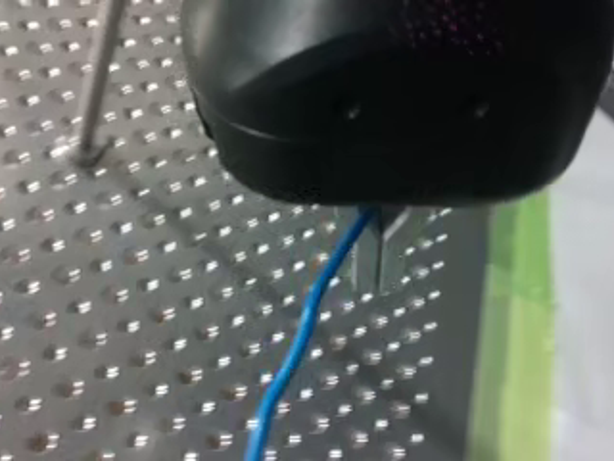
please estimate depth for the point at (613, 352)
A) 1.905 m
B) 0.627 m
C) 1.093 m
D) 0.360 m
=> D) 0.360 m
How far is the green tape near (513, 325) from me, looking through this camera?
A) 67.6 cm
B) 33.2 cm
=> B) 33.2 cm
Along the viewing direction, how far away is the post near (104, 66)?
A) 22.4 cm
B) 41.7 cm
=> A) 22.4 cm
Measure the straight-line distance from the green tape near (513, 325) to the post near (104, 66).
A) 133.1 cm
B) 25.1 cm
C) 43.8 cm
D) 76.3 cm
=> B) 25.1 cm
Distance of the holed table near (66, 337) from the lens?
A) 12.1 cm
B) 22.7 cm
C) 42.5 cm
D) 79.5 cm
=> B) 22.7 cm
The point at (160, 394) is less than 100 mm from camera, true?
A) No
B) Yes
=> A) No
